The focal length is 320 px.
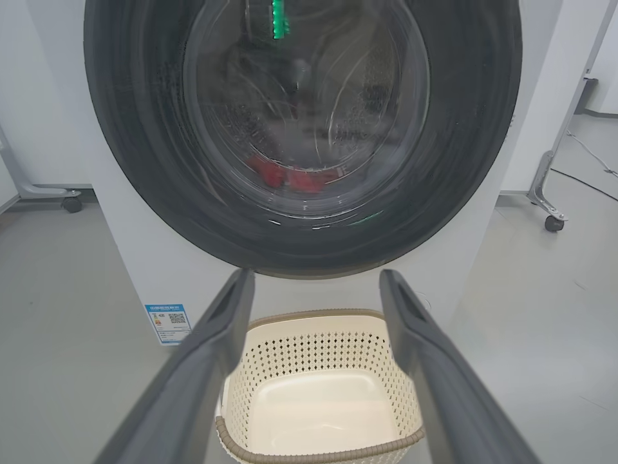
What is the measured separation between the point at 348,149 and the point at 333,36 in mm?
146

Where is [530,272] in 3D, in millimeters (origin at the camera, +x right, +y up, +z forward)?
(592, -110, 810)

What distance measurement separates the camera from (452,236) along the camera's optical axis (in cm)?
47.6

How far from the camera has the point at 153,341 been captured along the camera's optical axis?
621mm

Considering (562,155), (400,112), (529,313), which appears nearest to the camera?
(400,112)

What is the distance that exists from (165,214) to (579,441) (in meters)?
0.705

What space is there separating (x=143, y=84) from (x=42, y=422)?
21.20 inches

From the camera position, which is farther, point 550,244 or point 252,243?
point 550,244

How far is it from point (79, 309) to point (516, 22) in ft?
2.926

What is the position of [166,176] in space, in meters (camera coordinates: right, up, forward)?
(-0.171, 0.066, 0.382)

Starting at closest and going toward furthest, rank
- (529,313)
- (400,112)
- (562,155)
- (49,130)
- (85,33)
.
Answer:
(85,33)
(400,112)
(529,313)
(49,130)
(562,155)

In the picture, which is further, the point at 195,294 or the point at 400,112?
the point at 195,294

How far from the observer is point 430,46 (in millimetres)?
332

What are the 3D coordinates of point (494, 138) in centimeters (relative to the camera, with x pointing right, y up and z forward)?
(21.5, 10.7, 35.0)

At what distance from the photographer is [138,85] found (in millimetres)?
330

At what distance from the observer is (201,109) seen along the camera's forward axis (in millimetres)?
385

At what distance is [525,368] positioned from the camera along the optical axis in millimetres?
571

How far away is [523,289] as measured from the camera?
75.6 centimetres

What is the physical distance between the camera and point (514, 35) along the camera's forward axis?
0.960 feet

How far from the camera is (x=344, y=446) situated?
45.6 cm

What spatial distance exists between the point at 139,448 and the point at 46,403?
663 mm

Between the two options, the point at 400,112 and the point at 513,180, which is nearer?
the point at 400,112

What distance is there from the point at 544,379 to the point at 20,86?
1.388 m
